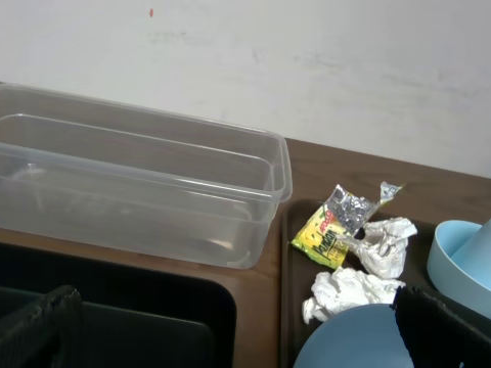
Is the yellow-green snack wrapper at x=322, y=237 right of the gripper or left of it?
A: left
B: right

B

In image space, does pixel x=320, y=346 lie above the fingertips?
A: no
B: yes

A

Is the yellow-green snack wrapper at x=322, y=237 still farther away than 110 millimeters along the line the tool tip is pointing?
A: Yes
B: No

A

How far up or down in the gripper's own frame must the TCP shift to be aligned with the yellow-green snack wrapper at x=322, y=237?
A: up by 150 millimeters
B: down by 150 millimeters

B

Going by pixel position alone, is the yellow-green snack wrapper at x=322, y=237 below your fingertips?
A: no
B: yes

A

